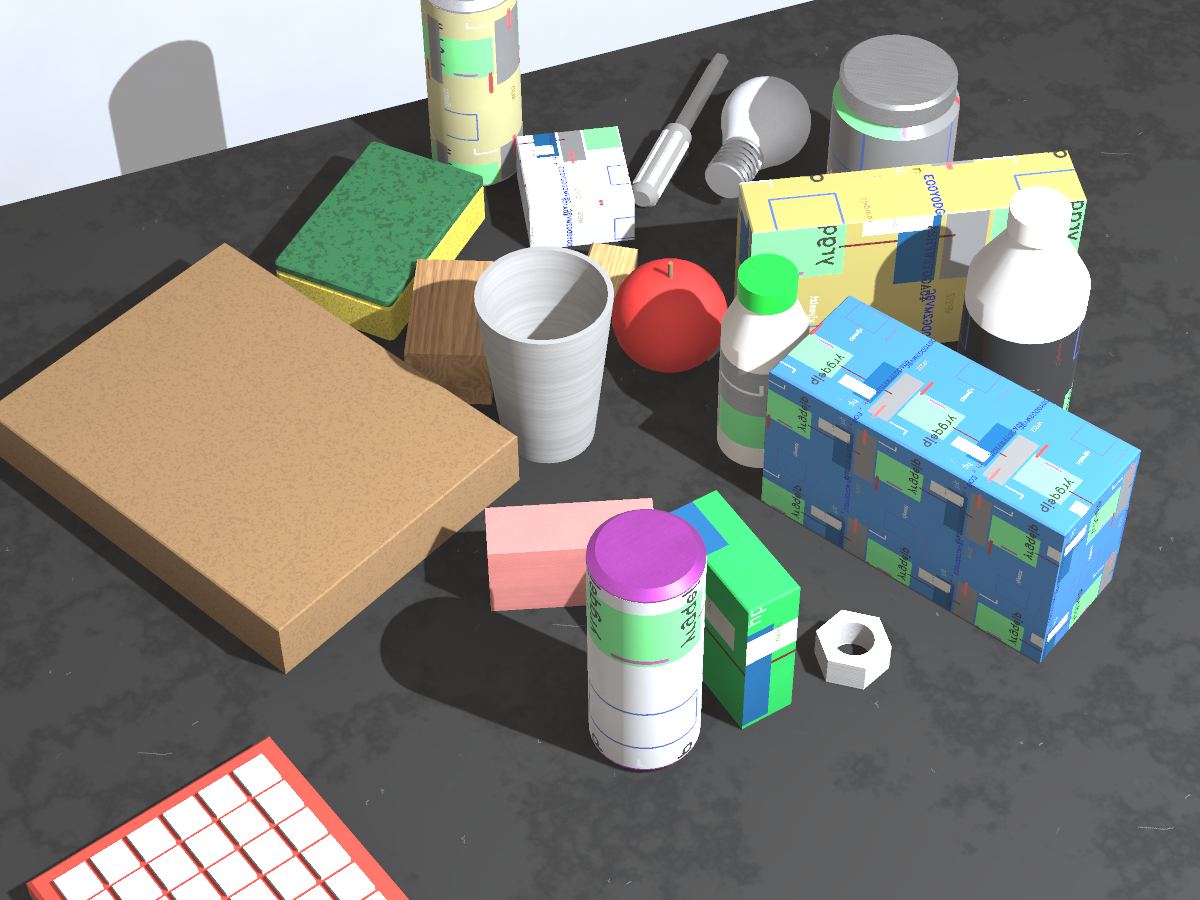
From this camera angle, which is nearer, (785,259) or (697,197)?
(785,259)

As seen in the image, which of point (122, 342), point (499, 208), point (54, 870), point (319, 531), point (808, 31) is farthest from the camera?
point (808, 31)

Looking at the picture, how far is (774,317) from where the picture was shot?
125.5 centimetres

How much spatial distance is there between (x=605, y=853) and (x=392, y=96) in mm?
810

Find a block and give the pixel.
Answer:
(448,328)

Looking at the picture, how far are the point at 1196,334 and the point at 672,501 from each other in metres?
0.311

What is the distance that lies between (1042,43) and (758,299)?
0.404 metres

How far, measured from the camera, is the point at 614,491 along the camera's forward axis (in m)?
1.316

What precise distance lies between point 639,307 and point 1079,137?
12.82 inches

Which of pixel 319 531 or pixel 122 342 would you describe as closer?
pixel 319 531

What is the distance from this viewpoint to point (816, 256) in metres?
1.323

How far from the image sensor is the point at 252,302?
136.1 cm

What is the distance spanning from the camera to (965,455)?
1200 mm

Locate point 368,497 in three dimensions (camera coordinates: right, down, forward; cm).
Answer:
(-11.5, 2.4, 126.8)

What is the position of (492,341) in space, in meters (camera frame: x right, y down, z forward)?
(-0.053, -0.054, 1.265)

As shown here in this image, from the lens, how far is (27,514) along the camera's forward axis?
130.8 cm

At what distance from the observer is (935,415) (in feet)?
3.993

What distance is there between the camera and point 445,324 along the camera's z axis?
134.5 cm

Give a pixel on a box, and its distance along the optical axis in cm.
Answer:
(946, 476), 119.8 cm
